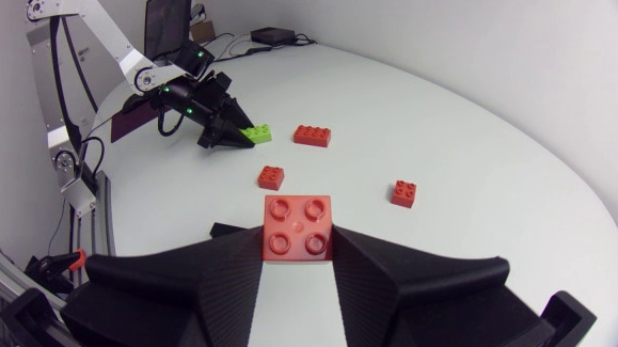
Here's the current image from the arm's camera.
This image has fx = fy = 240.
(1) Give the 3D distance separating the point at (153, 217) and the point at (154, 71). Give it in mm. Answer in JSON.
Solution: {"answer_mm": 242}
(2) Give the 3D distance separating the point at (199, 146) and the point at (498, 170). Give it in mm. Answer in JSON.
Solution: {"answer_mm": 607}
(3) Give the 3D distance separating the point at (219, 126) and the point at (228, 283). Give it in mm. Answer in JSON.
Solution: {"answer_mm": 365}
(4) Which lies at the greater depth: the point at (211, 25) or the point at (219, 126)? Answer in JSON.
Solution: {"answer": "point at (211, 25)"}
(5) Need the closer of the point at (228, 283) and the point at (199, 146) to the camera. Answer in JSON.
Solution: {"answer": "point at (228, 283)"}
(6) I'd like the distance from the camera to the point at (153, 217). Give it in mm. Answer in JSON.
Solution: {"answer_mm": 340}
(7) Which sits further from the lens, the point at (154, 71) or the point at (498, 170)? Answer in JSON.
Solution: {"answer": "point at (498, 170)"}
